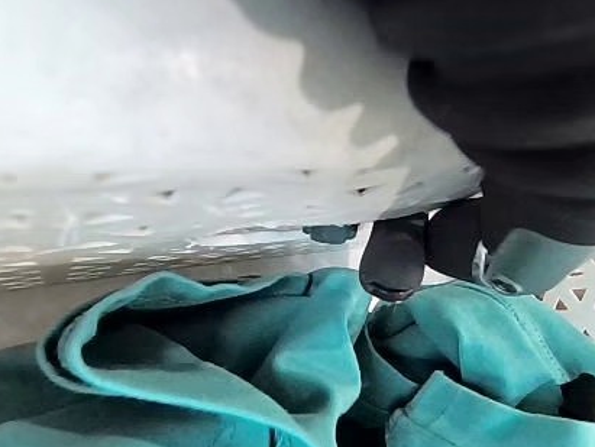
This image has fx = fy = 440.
3D distance between the spot at column 342, row 219 and the spot at column 222, row 65 ... 6.5 cm
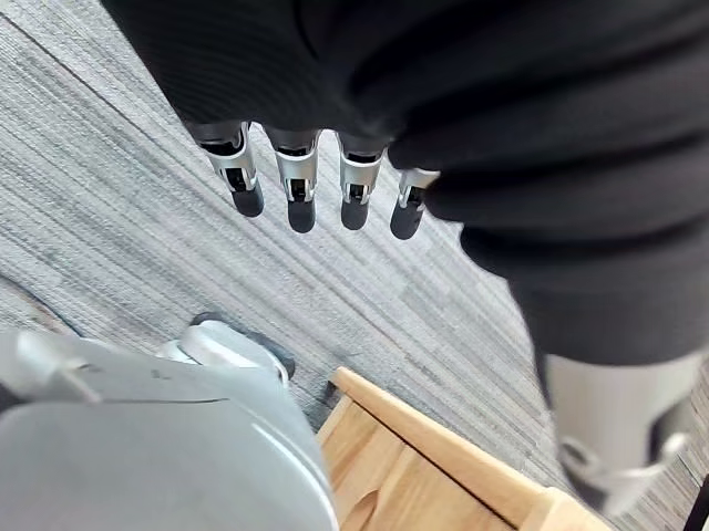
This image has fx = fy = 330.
3D distance between the spot at column 174, row 38 and the spot at column 253, row 229 ... 52.2 cm
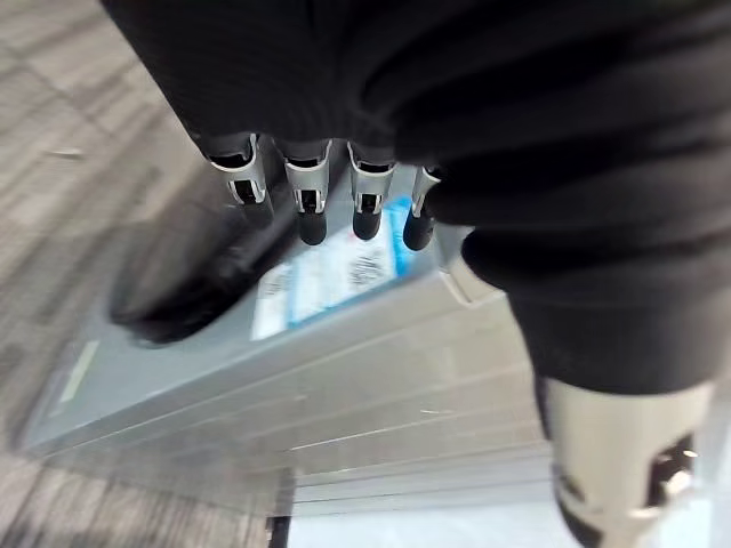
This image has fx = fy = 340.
3D distance between the spot at column 685, row 90 and the spot at column 481, row 287 ... 8.2 cm
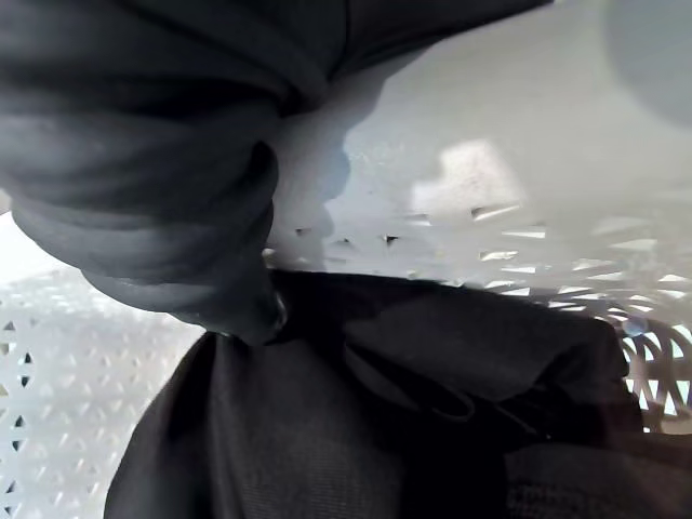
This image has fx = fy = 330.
3D distance between the spot at column 541, row 316 and the spot at column 638, row 300 ... 2.8 cm
